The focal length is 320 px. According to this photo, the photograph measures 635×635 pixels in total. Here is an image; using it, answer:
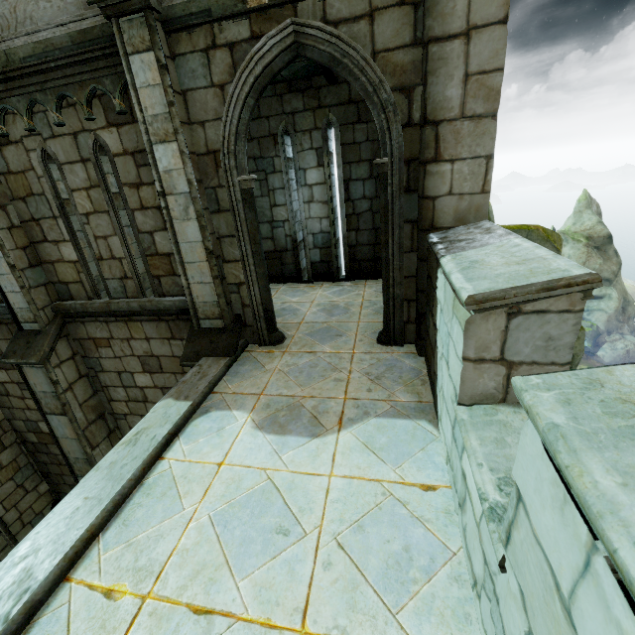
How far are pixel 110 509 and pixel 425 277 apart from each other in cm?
392

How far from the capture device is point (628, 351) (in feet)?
183

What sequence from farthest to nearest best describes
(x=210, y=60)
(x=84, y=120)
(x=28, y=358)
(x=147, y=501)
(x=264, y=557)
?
(x=28, y=358), (x=84, y=120), (x=210, y=60), (x=147, y=501), (x=264, y=557)

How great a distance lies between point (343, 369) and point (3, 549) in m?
10.1

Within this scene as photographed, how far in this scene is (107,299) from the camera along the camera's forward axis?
581 centimetres

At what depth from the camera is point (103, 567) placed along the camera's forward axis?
230 cm

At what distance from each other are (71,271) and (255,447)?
16.4 feet

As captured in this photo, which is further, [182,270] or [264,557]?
[182,270]

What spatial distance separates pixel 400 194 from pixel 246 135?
83.6 inches

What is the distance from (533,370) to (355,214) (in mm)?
5929

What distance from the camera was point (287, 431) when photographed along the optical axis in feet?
11.0

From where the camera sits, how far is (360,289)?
7242 millimetres

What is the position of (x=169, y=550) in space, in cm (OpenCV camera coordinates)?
(-110, 173, 236)

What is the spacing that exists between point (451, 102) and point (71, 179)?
546 cm

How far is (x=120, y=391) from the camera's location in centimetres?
665

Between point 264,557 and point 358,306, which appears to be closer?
point 264,557

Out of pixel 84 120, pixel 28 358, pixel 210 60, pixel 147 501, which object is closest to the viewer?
pixel 147 501

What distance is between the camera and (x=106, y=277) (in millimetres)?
5594

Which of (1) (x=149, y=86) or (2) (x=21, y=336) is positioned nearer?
(1) (x=149, y=86)

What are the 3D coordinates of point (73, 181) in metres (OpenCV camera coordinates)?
(-3.80, -2.13, 4.95)

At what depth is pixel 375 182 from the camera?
22.7 feet

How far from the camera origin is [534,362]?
1995mm

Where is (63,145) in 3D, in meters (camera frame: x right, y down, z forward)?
(-3.79, -2.57, 4.75)
